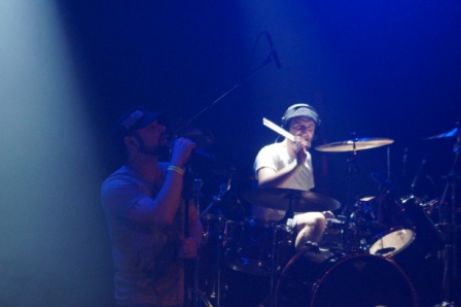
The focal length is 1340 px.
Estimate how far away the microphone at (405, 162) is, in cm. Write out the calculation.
Opposite edges: (406, 146), (403, 178)
Real size parallel to the image plane: about 17.7 cm
Size in pixels = sqrt((406 - 403)^2 + (178 - 146)^2) = 32 px
Depth = focal length * real size / size in pixels = 1340 * 17.7 / 32 = 741.2 cm
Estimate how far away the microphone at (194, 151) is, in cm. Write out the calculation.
Opposite edges: (167, 146), (213, 155)
Real size parallel to the image plane: about 20.6 cm
Size in pixels = sqrt((213 - 167)^2 + (155 - 146)^2) = 47 px
Depth = focal length * real size / size in pixels = 1340 * 20.6 / 47 = 587.3 cm
